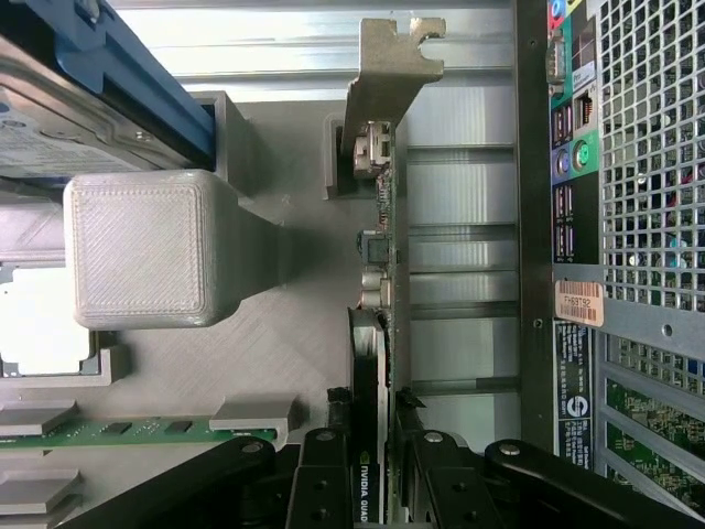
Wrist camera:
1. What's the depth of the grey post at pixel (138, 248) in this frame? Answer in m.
Roughly 0.076 meters.
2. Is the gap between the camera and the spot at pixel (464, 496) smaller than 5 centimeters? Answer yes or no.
No.
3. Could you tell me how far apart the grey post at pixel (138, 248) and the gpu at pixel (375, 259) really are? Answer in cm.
The distance is about 8.5 centimeters.
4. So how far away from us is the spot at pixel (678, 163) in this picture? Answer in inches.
It's about 5.1 inches away.
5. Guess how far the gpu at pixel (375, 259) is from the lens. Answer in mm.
It's about 148 millimeters away.
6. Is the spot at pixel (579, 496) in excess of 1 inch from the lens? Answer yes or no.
Yes.
